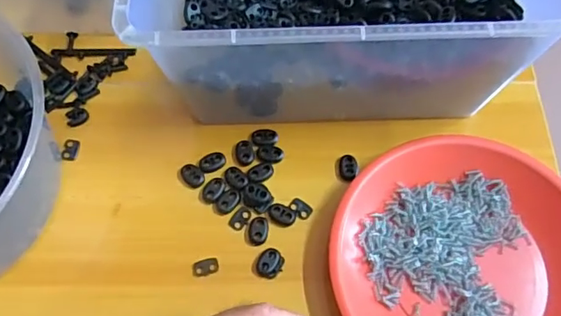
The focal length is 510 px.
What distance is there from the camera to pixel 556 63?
1119mm

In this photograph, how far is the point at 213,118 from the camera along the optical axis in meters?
0.437

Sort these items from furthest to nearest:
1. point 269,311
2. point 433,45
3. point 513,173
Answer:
point 513,173
point 433,45
point 269,311

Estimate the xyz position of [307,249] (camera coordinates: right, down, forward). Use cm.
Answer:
(2.1, 7.0, 39.3)

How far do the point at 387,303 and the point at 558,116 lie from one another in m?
0.897

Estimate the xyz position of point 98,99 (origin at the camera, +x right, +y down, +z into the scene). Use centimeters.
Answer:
(-15.9, -5.1, 44.8)

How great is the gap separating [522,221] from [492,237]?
30 mm

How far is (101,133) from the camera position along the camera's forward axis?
0.436m

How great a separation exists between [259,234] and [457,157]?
0.551ft

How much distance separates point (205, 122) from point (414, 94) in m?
0.174

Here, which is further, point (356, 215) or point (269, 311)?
point (356, 215)

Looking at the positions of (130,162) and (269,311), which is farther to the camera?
(130,162)

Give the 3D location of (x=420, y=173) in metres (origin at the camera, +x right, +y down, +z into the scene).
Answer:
(0.111, 0.012, 0.408)

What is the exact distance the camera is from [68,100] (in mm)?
447

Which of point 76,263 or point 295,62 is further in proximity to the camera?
point 295,62

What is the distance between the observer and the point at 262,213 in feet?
1.320

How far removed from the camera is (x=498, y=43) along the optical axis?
0.346 meters

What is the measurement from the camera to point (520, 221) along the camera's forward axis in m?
0.396

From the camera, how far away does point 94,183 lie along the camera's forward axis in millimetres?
416

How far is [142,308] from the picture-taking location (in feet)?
1.211

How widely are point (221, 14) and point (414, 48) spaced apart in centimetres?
16.8

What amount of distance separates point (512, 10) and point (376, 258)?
208 millimetres

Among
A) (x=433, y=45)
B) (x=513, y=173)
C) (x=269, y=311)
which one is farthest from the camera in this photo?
(x=513, y=173)
